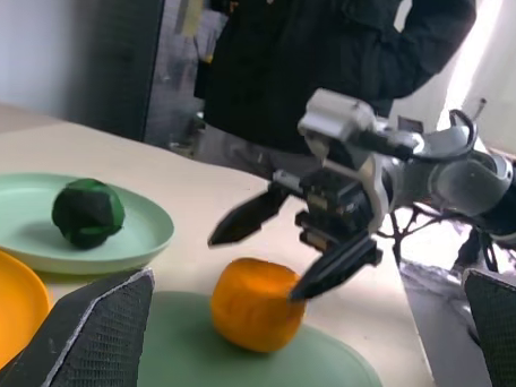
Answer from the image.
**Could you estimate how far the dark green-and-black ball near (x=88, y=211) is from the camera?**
approx. 15.0in

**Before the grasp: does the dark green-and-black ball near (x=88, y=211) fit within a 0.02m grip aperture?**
no

